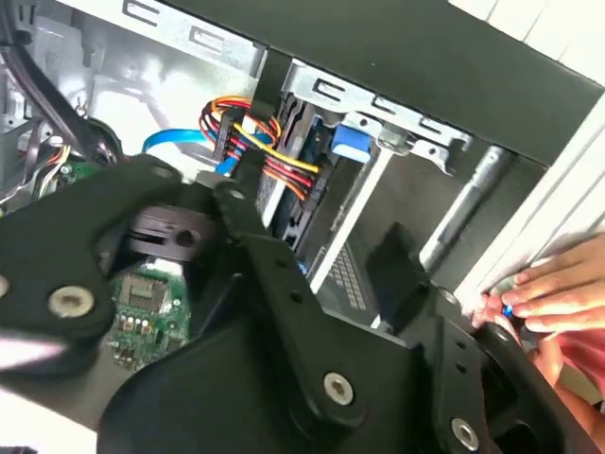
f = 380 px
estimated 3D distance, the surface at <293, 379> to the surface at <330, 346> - 0.01 m
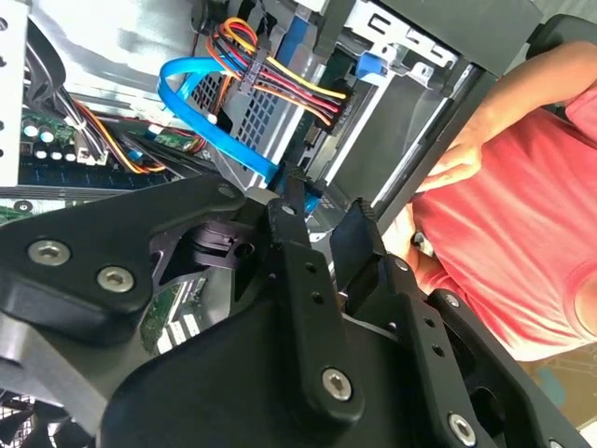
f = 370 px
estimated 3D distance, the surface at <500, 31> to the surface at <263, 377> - 0.20 m
